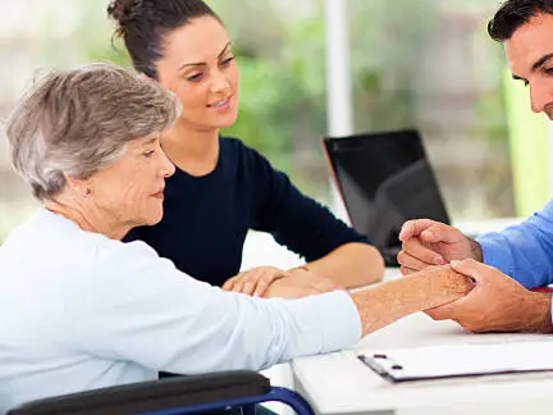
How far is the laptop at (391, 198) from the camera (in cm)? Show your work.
Opposite edges: (349, 135), (397, 266)
True size ≈ 23.0 cm
Apparent size = √((397 - 349)² + (266 - 135)²) = 140 px
Focal length ≈ 2480 px
Depth = focal length × true size / apparent size = 2480 × 23.0 / 140 = 407.4 cm
